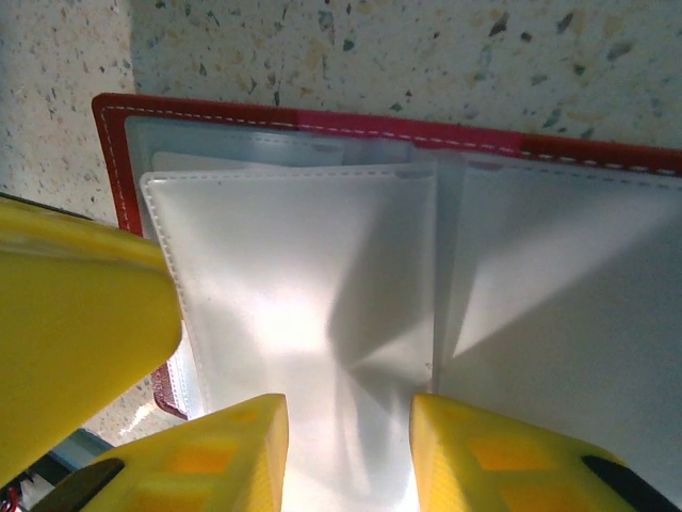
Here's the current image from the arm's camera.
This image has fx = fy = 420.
**Question:** I want the one farther from the camera, the spot at pixel (240, 308) or the spot at pixel (382, 79).
**Answer:** the spot at pixel (240, 308)

**Question:** Estimate depth: the spot at pixel (70, 115).
**Answer:** roughly 12.2 centimeters

**Question:** Need to know the nearer one: the spot at pixel (102, 389) or the spot at pixel (317, 270).
**Answer:** the spot at pixel (102, 389)

**Question:** distance from camera to the spot at pixel (209, 153)?
**Answer:** roughly 9.7 centimeters

**Question:** From where this photo was taken, how far away is the spot at pixel (408, 374)?
**Answer:** roughly 9.4 centimeters

